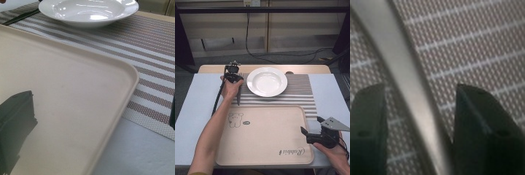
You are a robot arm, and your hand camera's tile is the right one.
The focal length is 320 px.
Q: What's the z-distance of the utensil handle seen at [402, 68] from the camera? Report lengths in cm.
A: The utensil handle seen at [402, 68] sits about 11.9 cm away.
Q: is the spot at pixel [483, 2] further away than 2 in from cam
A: yes
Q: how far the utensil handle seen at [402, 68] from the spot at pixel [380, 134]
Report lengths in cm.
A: ~4.8 cm
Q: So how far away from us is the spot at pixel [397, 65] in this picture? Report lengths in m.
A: That's 0.120 m.
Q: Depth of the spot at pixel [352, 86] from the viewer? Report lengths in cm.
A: Looks like 11.6 cm.
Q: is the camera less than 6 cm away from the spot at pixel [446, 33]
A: no
